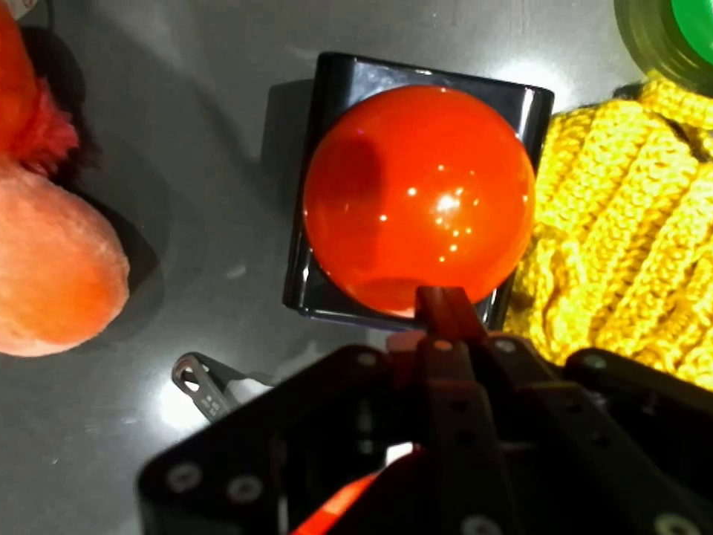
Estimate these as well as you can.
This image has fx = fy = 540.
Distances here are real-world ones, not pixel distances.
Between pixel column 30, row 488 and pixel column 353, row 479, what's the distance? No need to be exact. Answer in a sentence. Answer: They're about 31 centimetres apart.
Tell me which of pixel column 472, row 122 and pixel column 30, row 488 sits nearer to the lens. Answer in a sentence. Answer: The closer one is pixel column 472, row 122.
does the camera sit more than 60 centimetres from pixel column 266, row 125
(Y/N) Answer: N
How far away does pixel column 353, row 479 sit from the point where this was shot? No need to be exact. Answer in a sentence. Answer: I'd estimate 12 centimetres.
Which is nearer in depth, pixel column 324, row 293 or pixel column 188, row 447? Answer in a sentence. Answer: It's pixel column 188, row 447.
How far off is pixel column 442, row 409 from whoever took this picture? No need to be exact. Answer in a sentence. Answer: The depth is 10 centimetres.
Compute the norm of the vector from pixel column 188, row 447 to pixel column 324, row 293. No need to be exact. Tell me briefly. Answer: Roughly 15 centimetres in a straight line.
